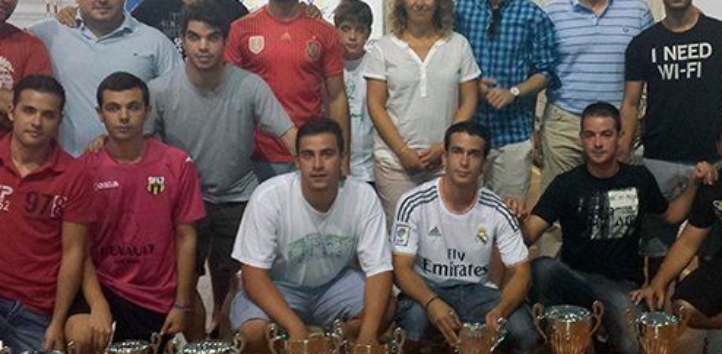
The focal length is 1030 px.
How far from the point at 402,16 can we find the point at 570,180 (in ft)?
3.87

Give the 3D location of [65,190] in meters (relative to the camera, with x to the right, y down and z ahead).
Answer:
(-1.17, 0.05, 4.06)

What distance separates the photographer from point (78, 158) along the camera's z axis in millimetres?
4414

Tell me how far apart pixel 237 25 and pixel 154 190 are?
1199 millimetres

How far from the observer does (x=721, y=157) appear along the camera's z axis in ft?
17.2

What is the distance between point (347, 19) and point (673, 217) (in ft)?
6.72

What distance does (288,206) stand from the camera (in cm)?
441

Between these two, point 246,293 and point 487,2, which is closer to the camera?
point 246,293

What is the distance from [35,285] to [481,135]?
1952 millimetres

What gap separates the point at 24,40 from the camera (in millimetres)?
4510

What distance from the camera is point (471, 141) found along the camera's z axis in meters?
4.46

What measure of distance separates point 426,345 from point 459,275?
35 cm

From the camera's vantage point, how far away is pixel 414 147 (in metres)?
5.14

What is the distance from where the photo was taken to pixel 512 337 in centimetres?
458

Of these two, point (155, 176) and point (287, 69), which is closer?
point (155, 176)

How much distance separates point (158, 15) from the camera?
18.8ft

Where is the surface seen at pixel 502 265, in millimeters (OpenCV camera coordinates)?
(657, 412, 4797)

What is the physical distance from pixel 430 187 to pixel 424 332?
654mm

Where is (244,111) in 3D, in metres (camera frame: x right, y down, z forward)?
(-0.54, -0.30, 4.79)

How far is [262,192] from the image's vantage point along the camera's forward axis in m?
4.42

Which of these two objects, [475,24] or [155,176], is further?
[475,24]
